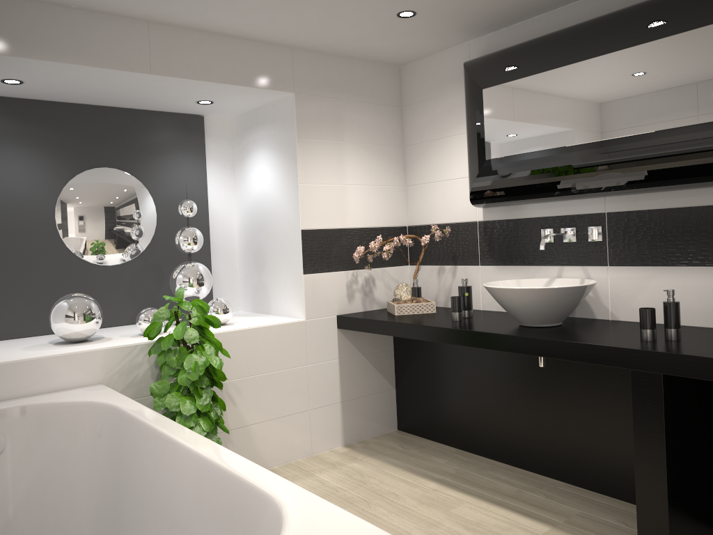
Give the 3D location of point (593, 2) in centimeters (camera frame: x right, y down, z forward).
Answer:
(123, -126, 319)

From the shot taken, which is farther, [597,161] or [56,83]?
[56,83]

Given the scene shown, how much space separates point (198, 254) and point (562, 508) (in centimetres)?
273

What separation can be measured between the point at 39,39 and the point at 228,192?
68.0 inches

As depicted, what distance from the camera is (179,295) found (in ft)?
10.2

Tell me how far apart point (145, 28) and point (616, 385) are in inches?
118

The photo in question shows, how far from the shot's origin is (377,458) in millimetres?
3737

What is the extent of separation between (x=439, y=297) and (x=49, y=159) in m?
2.59

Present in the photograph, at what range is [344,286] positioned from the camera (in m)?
4.01

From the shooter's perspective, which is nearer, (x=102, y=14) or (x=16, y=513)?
(x=16, y=513)

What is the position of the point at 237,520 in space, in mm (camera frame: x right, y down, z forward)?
(-335, 765, 1731)

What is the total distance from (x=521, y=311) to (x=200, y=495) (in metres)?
1.77

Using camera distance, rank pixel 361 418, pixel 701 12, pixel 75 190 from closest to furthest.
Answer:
1. pixel 701 12
2. pixel 75 190
3. pixel 361 418

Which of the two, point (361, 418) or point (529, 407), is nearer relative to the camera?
point (529, 407)

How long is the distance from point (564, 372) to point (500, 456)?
71 cm

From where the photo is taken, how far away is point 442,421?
154 inches

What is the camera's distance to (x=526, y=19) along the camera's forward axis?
3501 mm

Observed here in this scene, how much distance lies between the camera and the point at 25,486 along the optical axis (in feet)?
8.74

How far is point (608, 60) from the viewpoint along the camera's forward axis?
9.40 feet

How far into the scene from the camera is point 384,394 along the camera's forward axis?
419cm

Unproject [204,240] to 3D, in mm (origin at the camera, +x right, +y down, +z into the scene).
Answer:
(-1057, -45, 4289)

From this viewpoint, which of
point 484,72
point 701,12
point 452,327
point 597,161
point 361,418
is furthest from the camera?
point 361,418

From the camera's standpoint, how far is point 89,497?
266cm
